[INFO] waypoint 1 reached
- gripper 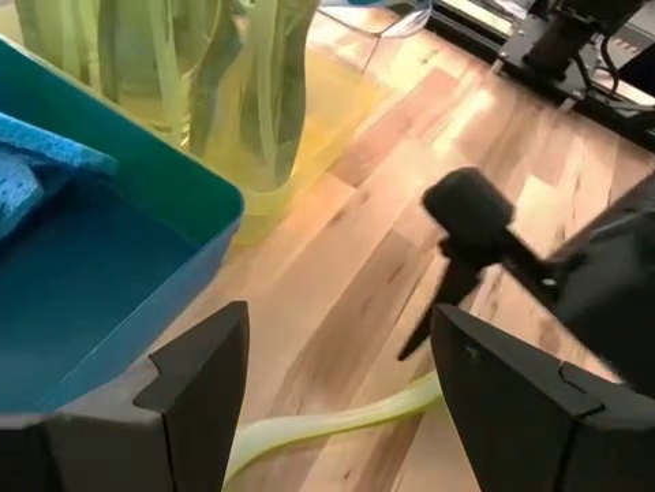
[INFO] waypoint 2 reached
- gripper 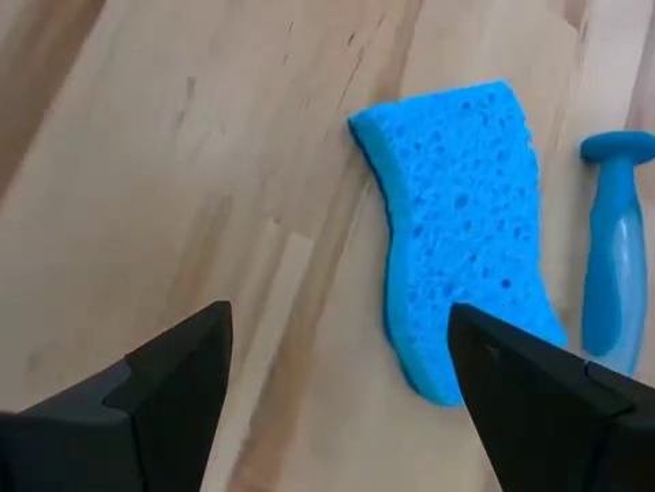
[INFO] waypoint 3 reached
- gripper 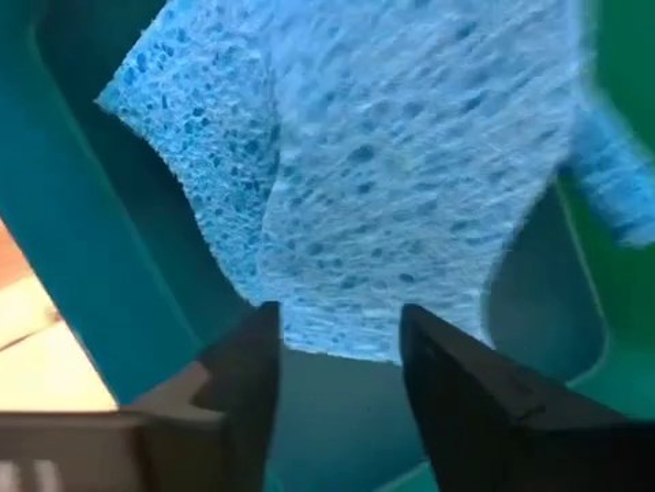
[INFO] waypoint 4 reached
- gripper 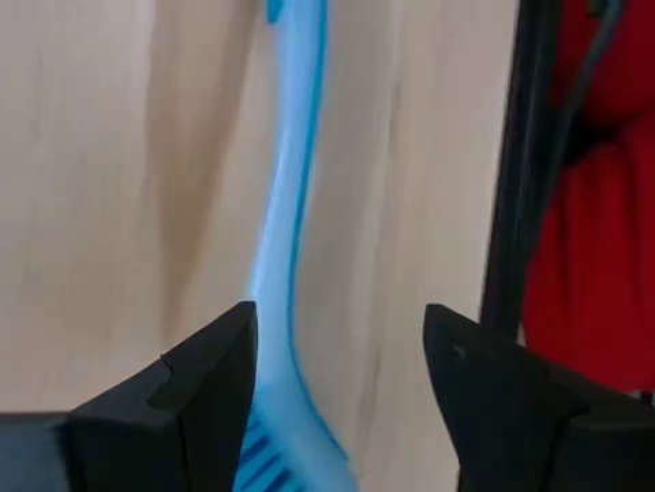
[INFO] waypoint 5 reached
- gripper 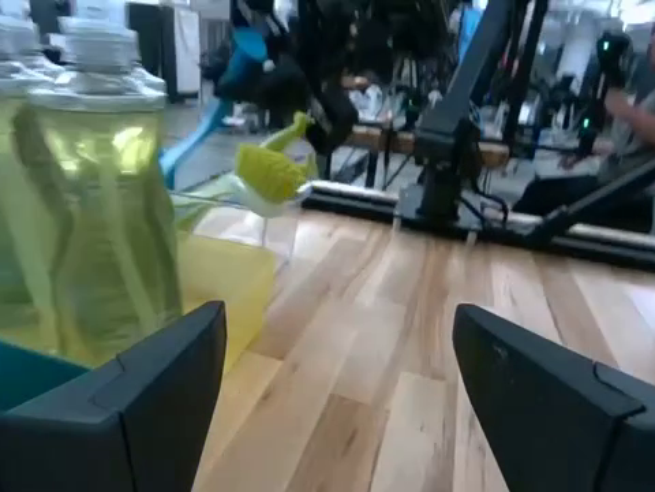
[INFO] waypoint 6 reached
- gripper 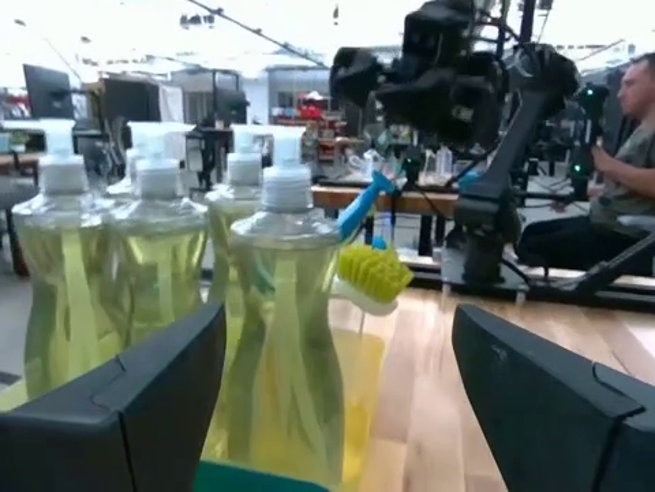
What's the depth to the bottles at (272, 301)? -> ~24.7 cm.
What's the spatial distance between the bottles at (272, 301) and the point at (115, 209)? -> ~11.8 cm.
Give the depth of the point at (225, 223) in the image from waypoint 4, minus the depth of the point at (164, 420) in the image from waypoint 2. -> 7.6 cm.
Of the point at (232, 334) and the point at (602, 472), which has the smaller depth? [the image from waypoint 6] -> The point at (602, 472).
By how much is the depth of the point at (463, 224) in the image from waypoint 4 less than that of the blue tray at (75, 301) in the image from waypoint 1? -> 8.6 cm.
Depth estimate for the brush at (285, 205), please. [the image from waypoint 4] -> ~14.9 cm.
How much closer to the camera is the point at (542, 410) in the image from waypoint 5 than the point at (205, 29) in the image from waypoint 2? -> 6.3 cm.
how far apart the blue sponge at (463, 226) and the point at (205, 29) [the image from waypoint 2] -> ~10.7 cm.
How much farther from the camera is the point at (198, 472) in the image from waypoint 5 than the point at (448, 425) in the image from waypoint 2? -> 8.5 cm.
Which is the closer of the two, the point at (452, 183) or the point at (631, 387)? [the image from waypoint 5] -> The point at (631, 387).
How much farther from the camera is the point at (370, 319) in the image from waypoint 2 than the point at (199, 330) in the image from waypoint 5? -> 7.1 cm.
